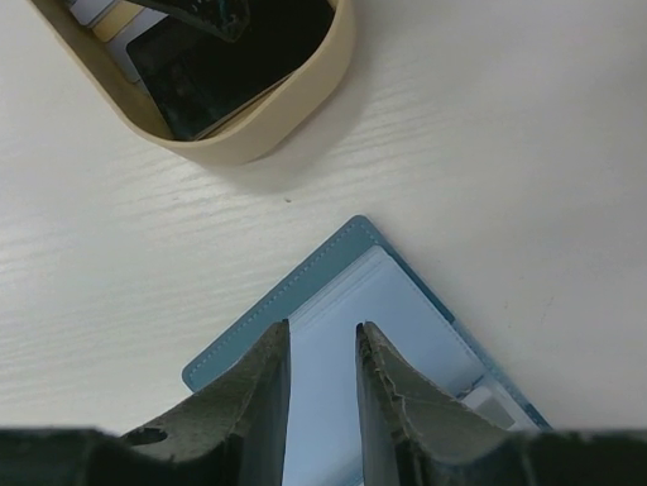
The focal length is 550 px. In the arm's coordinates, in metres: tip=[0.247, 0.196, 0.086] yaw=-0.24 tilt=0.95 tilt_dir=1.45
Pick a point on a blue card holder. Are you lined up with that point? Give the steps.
Blue card holder: pixel (354, 286)
Going straight down, the gripper lands at: (353, 321)
Gap right in the picture ≈ 0.002 m
Gap up in the picture ≈ 0.015 m
Picture right, in the arm's axes = (cos(yaw), sin(yaw)) = (cos(-0.24), sin(-0.24)) = (0.971, -0.238)
Picture up, in the arm's axes = (-sin(yaw), cos(yaw)) = (0.238, 0.971)
Move = gap right × picture right + gap up × picture up = 0.002 × (0.971, -0.238) + 0.015 × (0.238, 0.971) = (0.006, 0.014) m
New position = tip + move = (0.247, 0.196) + (0.006, 0.014) = (0.253, 0.210) m
Distance to move = √(0.006² + 0.014²) = 0.015 m
Lined up (within 0.02 m)? 0.015 < 0.02, so yes
